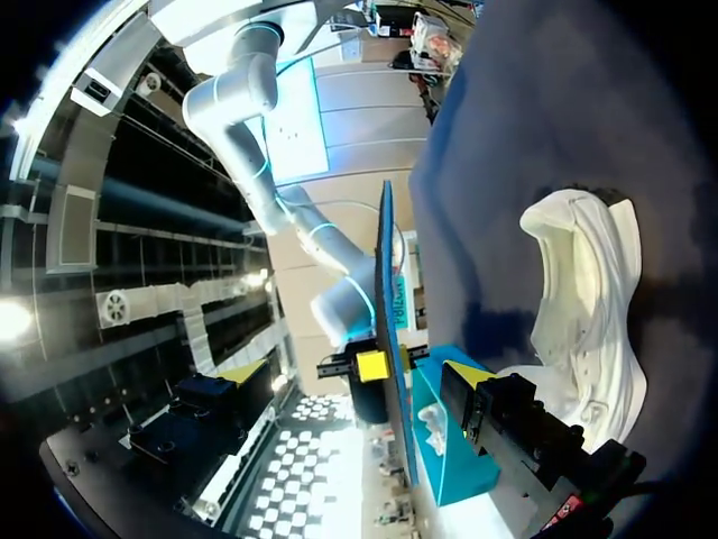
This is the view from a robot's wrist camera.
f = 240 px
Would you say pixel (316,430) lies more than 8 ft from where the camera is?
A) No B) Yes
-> B) Yes
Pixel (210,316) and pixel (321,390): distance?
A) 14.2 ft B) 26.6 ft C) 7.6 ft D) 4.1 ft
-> A) 14.2 ft
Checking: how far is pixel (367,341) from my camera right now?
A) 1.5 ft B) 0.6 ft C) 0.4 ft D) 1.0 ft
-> D) 1.0 ft
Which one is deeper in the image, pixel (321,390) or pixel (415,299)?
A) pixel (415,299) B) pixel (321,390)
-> B) pixel (321,390)
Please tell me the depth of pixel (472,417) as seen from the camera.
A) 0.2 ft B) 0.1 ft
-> A) 0.2 ft
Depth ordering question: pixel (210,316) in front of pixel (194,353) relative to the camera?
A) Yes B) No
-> B) No
